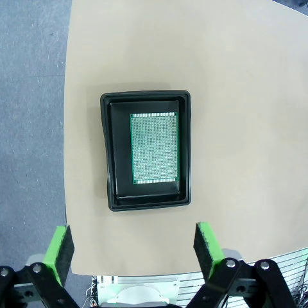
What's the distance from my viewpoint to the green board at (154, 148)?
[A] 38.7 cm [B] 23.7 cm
[A] 38.7 cm
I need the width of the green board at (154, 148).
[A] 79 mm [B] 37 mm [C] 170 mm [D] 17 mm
[A] 79 mm
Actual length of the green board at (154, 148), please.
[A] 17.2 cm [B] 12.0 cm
[B] 12.0 cm
